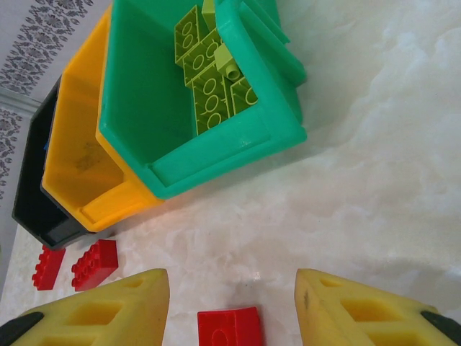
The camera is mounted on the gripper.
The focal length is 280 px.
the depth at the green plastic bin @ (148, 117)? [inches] Maybe 8.5 in.
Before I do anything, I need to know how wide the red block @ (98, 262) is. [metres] Probably around 0.036 m.
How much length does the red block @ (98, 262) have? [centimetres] 6.6 cm or so.
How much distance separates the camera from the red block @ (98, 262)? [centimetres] The red block @ (98, 262) sits about 28.7 cm away.
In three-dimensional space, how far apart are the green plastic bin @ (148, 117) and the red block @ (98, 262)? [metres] Looks like 0.168 m.
